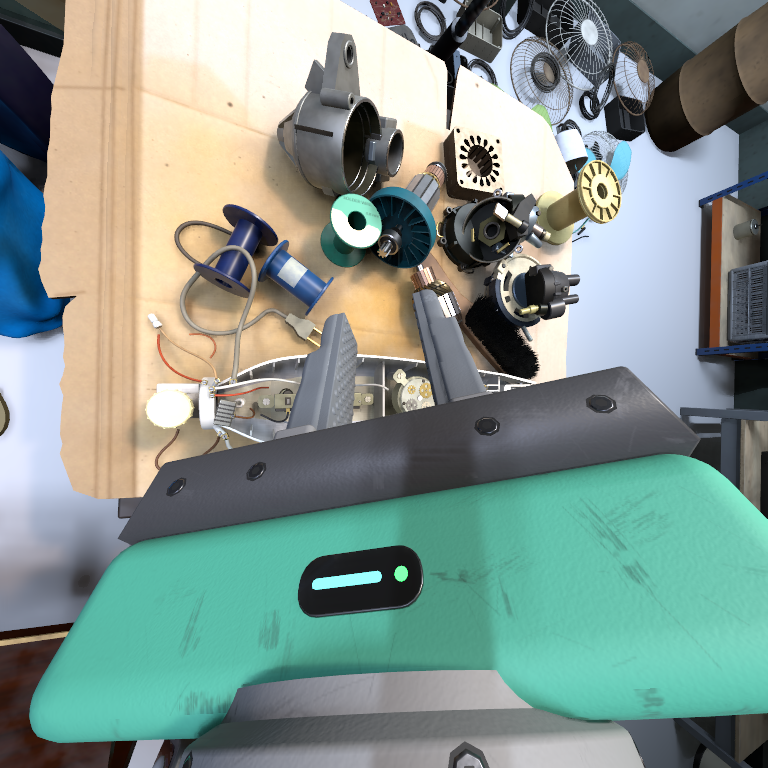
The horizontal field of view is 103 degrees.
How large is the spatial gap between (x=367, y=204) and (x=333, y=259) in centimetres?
6.3

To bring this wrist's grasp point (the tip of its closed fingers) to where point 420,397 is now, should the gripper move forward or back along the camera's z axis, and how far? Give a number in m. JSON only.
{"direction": "forward", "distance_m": 0.164}

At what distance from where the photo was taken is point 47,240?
235 mm

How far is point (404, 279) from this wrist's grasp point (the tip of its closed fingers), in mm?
218

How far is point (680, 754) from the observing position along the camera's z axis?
1678 mm

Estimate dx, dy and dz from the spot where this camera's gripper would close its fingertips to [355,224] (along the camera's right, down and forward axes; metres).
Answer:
(-0.027, -0.124, 0.145)

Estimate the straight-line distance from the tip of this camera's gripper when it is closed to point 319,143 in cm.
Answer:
19.9

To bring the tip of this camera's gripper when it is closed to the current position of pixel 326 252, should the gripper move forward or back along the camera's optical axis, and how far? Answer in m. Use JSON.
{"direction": "forward", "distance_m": 0.163}

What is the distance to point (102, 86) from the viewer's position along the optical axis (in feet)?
0.81

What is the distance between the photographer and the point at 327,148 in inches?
9.72

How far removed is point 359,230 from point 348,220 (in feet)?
0.04

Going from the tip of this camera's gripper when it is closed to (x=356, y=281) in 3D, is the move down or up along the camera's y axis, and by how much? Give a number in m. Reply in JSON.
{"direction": "up", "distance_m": 0.079}

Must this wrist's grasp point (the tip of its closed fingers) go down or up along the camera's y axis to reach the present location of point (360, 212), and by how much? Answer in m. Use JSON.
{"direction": "up", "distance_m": 0.125}

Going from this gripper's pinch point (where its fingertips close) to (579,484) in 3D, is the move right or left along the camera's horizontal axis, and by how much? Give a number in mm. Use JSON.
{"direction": "right", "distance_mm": 30}

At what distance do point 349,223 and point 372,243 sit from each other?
3.8cm

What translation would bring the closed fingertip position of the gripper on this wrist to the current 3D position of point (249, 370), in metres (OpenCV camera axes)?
(-0.107, 0.021, 0.092)

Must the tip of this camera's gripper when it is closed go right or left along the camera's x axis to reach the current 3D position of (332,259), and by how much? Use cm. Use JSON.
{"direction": "left", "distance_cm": 5.3}

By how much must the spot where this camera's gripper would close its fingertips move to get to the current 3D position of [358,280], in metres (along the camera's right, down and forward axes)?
(-0.027, -0.080, 0.178)

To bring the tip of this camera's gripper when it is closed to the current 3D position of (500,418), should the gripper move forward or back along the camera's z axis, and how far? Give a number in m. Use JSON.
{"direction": "back", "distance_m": 0.090}

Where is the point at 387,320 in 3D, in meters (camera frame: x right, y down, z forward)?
(0.004, -0.071, 0.340)
